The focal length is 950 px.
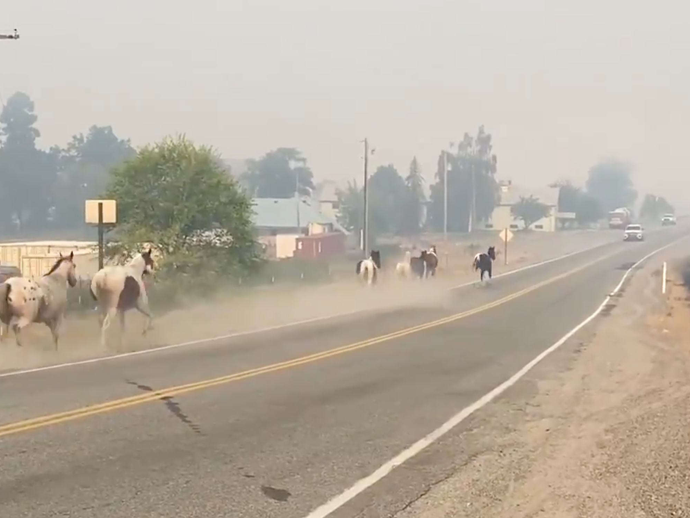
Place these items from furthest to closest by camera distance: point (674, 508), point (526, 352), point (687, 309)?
point (687, 309) → point (526, 352) → point (674, 508)

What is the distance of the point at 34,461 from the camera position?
907 cm

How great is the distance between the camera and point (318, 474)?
9.08 metres

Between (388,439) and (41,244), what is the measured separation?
67069 mm

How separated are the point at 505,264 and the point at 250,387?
2266 inches

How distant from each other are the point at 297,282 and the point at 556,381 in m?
34.7

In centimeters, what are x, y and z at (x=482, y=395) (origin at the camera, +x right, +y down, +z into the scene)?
(209, 208, 1463)

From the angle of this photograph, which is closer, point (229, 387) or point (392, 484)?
point (392, 484)

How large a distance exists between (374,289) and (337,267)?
79.6 ft

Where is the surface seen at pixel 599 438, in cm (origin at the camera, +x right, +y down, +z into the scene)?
(296, 209, 1124)

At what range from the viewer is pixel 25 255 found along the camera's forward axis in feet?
193

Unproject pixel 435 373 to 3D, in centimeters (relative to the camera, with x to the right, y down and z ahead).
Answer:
(160, 204, 1699)

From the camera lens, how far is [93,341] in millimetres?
21921

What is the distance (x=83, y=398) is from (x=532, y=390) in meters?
6.96

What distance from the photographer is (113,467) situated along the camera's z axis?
8.95 metres

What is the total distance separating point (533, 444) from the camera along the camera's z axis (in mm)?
10924

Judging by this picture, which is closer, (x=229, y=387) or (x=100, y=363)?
(x=229, y=387)

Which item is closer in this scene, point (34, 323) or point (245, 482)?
point (245, 482)

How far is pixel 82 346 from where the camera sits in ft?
68.0

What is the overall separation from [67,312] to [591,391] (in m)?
22.4

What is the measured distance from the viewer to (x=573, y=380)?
16.6 m

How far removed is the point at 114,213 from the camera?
29713 mm

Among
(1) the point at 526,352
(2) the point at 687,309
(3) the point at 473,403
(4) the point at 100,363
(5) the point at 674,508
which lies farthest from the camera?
(2) the point at 687,309
